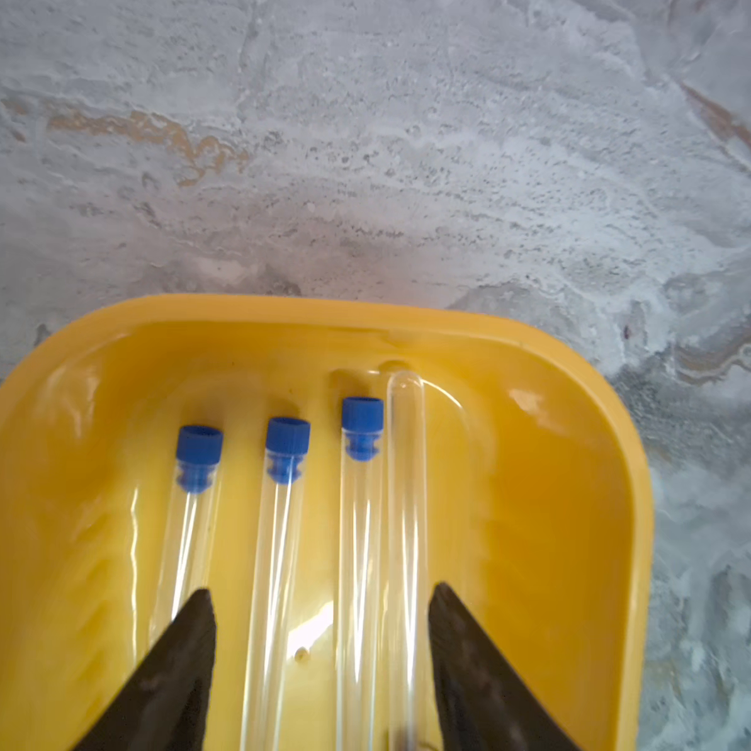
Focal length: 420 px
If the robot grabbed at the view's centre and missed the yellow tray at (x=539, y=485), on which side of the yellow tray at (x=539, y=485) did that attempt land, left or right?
left
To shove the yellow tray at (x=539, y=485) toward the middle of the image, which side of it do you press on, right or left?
right
